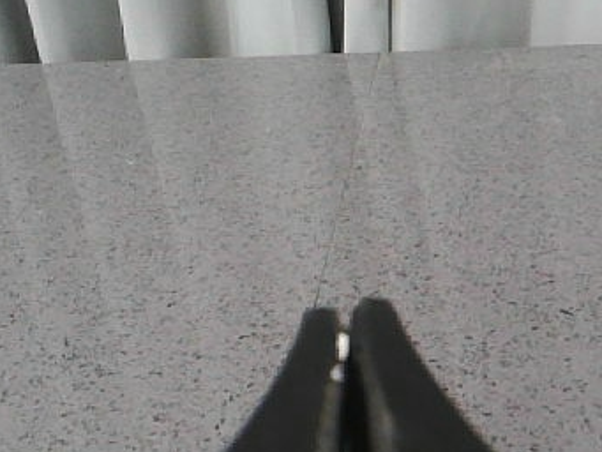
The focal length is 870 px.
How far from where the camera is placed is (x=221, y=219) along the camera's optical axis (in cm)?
53.0

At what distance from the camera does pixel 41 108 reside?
2.337 ft

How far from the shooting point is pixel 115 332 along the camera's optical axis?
44.7 centimetres

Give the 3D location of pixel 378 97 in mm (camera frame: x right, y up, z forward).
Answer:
(60, 98, 659)

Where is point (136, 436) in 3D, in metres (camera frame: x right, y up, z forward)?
(-0.069, -0.088, 0.384)

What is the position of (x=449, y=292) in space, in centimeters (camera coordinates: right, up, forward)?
(7.5, -3.3, 44.3)

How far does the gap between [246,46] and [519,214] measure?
0.362 meters

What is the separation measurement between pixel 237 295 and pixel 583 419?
18.4 cm

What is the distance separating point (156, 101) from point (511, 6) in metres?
0.311

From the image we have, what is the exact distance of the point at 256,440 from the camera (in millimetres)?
83

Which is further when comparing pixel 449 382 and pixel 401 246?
pixel 401 246

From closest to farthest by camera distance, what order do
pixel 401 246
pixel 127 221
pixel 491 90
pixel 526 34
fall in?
1. pixel 401 246
2. pixel 127 221
3. pixel 491 90
4. pixel 526 34

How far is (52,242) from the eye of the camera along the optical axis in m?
0.530

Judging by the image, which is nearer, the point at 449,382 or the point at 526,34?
the point at 449,382

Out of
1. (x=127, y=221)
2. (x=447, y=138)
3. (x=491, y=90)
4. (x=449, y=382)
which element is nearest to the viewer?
(x=449, y=382)

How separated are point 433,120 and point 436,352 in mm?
251

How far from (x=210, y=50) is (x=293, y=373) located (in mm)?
743

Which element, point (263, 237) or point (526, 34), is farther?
point (526, 34)

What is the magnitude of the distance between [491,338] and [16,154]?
0.389 metres

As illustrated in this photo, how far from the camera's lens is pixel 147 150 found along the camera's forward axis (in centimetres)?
62.4

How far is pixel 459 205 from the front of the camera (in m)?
0.513

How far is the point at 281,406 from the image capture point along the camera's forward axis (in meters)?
0.089

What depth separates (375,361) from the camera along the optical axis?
9.7cm
